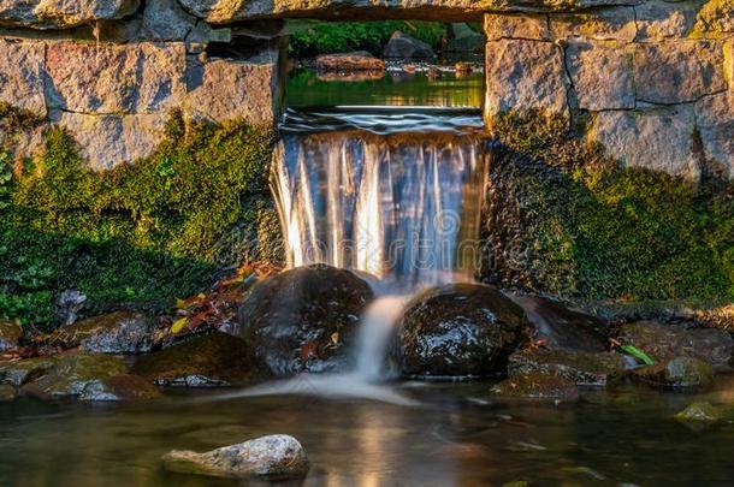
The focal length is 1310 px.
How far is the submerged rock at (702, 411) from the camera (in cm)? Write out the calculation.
Endpoints: (676, 413), (722, 417)
Actual size ≈ 26.1 cm
Size in the image = sqrt((722 - 676)^2 + (417 - 413)^2) = 46 px
Depth = focal length * actual size / size in the image = 1310 * 26.1 / 46 = 743.3 cm
